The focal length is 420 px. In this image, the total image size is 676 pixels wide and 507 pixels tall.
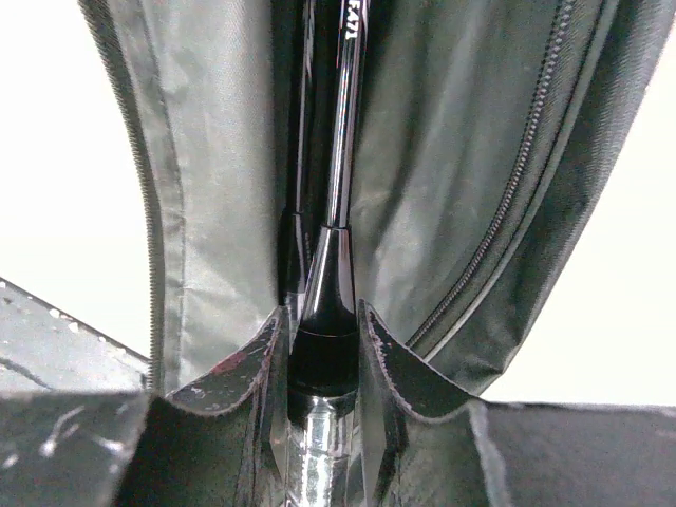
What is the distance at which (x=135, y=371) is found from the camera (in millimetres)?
272

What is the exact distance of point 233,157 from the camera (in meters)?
0.155

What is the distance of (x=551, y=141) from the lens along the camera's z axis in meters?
0.145

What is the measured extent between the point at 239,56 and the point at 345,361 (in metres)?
0.106

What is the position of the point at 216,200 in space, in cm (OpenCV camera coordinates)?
(-4.9, -2.3, 16.5)

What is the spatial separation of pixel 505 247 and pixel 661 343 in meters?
0.092

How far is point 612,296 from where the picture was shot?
18.9cm

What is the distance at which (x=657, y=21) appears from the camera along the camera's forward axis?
0.117 metres

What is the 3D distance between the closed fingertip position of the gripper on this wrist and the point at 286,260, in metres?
0.035

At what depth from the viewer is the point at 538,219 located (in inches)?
6.54

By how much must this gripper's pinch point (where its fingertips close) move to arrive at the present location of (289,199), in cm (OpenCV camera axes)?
(-1.5, -4.3, 1.4)

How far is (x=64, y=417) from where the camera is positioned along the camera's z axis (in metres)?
0.032

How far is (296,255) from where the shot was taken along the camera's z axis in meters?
0.170

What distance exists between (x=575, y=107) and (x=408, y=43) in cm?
6.2

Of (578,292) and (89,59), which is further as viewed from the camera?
(89,59)

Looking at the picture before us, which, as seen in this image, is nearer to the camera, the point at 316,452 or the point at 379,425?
the point at 379,425

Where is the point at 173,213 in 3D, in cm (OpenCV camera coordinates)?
(-6.8, -1.8, 17.0)

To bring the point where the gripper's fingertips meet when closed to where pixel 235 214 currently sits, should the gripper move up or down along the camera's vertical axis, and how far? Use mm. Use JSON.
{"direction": "up", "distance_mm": 37}

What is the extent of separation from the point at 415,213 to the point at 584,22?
0.087 m

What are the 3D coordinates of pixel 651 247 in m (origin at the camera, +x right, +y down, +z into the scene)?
(0.138, -0.004, 0.180)

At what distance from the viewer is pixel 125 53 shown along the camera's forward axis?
0.137m

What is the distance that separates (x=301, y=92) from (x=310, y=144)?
0.018 m

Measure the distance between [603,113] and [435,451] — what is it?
5.15 inches

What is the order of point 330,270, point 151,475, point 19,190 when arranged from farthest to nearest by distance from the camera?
1. point 19,190
2. point 330,270
3. point 151,475

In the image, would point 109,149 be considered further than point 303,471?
Yes

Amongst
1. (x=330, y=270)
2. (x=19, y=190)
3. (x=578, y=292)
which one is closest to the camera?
(x=330, y=270)

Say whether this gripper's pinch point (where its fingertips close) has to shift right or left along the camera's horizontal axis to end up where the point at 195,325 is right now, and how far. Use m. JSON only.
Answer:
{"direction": "left", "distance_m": 0.065}
